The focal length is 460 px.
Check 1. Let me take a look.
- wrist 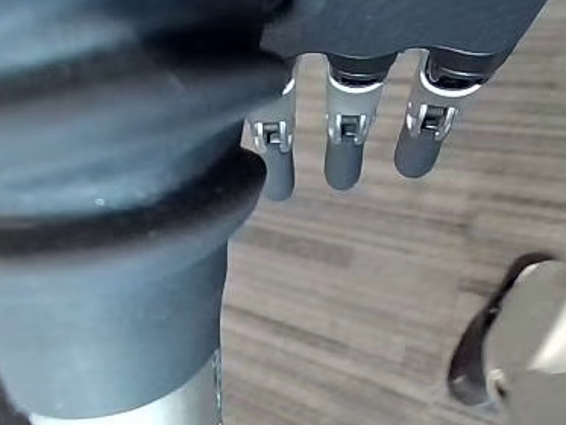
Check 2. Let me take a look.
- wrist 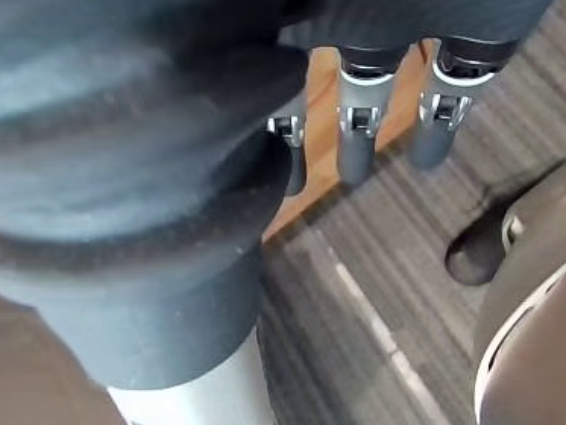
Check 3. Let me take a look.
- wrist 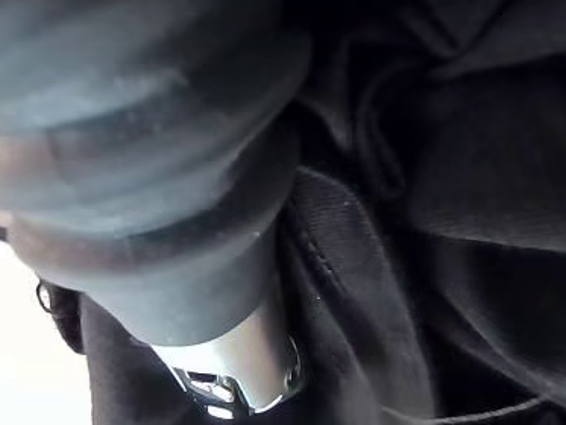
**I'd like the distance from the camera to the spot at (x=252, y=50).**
Approximately 0.048 m

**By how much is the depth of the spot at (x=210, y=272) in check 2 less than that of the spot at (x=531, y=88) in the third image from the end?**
0.437 m

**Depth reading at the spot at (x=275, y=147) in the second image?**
Approximately 0.072 m

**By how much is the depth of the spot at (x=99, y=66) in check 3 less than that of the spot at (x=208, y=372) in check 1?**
0.042 m

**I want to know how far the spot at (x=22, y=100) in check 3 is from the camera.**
Approximately 0.045 m

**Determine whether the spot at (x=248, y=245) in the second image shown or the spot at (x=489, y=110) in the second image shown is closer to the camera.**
The spot at (x=248, y=245) in the second image shown

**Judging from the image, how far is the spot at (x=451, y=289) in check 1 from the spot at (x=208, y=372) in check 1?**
Approximately 0.507 m

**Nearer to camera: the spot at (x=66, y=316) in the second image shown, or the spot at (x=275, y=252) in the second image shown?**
The spot at (x=66, y=316) in the second image shown

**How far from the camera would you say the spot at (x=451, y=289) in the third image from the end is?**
Approximately 0.539 m

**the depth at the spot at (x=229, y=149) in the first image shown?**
Approximately 0.066 m

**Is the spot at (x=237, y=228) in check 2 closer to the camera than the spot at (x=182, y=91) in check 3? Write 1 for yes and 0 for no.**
0

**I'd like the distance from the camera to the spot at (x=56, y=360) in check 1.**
Approximately 0.065 m

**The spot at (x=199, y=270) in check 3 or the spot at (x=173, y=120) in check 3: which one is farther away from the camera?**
The spot at (x=199, y=270) in check 3

